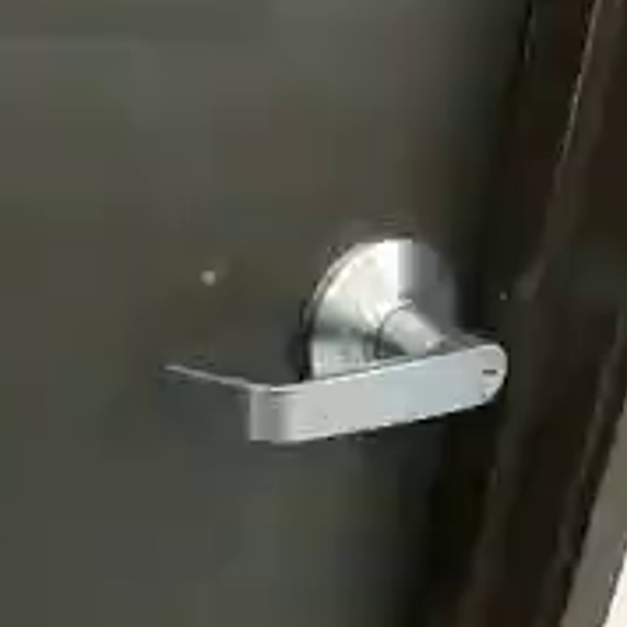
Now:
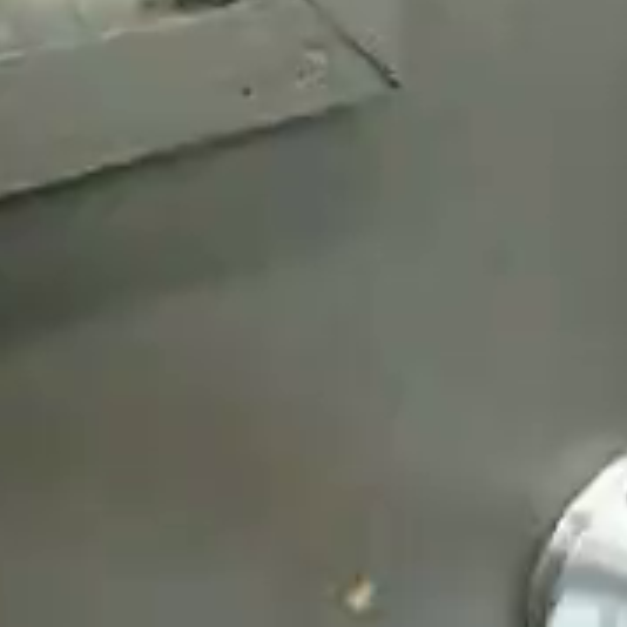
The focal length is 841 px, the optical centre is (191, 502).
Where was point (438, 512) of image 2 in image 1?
[258, 233]
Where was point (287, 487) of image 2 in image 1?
[179, 180]
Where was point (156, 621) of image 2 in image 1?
[92, 241]
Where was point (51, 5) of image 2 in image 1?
out of view
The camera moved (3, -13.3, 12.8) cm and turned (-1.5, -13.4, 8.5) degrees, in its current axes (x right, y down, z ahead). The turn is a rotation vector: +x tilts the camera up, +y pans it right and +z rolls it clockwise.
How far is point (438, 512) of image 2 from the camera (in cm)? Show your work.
Match in image 1: (258, 233)
Lens distortion: small
Without the rotation = (258, 233) rotated by (1.5, 13.4, -8.5) degrees = (419, 174)
Disparity in y = 174 − 512 = -338 px
Pixels from centre = 174 − 502 = -328 px
Depth = (focal length × move down − pixels from centre × move ahead) ÷ disparity = (841 × (-13.3) − (-328) × 12.8) ÷ (-338) = (-11185.3 − (-4198.4)) ÷ (-338) = -6986.9 ÷ (-338) = 20.7 cm
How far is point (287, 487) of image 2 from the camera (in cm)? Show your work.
Match in image 1: (179, 180)
Lens distortion: small
Without the rotation = (179, 180) rotated by (1.5, 13.4, -8.5) degrees = (328, 139)
Disparity in y = 139 − 487 = -348 px
Pixels from centre = 139 − 502 = -363 px
Depth = (focal length × move down − pixels from centre × move ahead) ÷ disparity = (841 × (-13.3) − (-363) × 12.8) ÷ (-348) = (-11185.3 − (-4646.4)) ÷ (-348) = -6538.9 ÷ (-348) = 18.8 cm
